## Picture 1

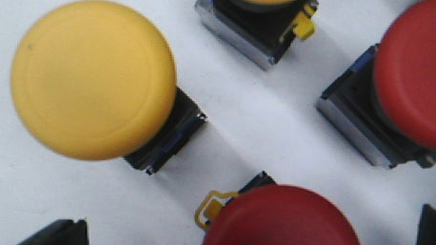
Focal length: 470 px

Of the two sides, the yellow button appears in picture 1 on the left.
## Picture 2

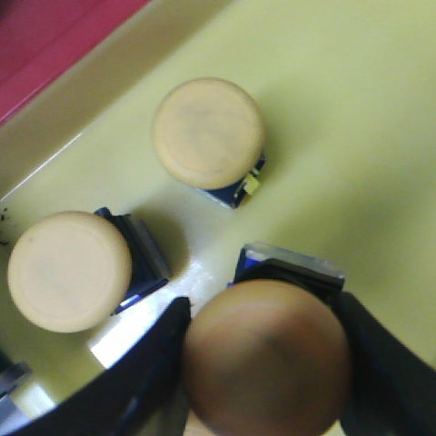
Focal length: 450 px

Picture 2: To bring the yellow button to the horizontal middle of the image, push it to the right.
